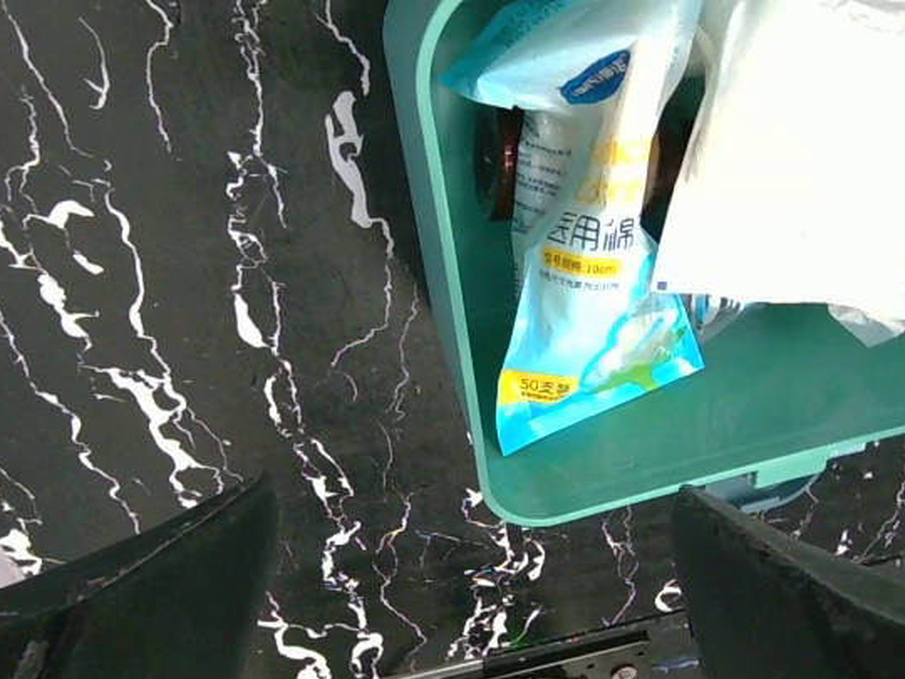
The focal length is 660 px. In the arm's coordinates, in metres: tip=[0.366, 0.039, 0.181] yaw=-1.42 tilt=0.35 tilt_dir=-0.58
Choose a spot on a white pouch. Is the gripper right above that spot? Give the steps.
White pouch: at (827, 151)
Where the gripper would land: (387, 238)
Offset right in the image ~ 0.125 m
Offset up in the image ~ 0.051 m
Image right, in the arm's axes = (cos(yaw), sin(yaw)) = (cos(-1.42), sin(-1.42)) = (0.150, -0.989)
Image up, in the arm's axes = (-sin(yaw), cos(yaw)) = (0.989, 0.150)
Move = offset right * image right + offset up * image up = 0.125 * (0.150, -0.989) + 0.051 * (0.989, 0.150) = (0.069, -0.116) m
Target = tip + move = (0.366, 0.039) + (0.069, -0.116) = (0.435, -0.077) m
Length of the move = sqrt(0.069**2 + (-0.116)**2) = 0.135 m
Lined up (within 0.02 m)? 0.135 >= 0.02, so no
